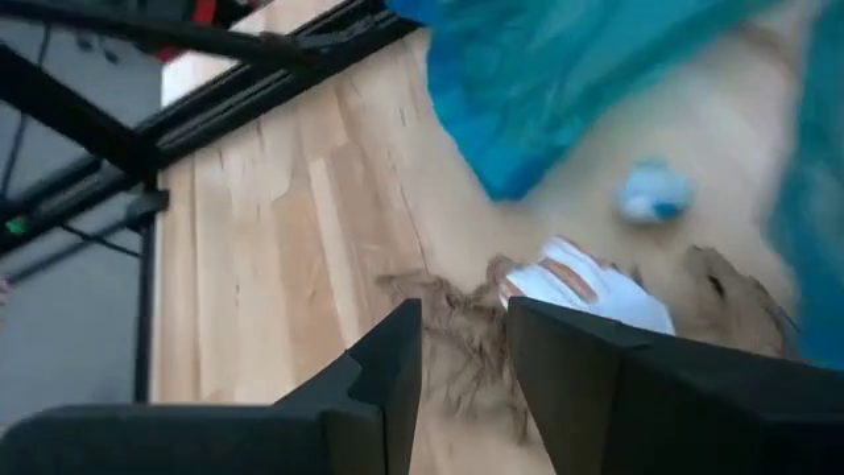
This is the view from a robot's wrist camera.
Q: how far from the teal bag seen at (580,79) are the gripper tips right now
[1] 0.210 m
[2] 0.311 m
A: [1]
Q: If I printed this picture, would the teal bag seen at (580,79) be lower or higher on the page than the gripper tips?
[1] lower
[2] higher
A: [2]
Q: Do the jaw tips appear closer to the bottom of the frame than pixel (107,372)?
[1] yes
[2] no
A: [2]
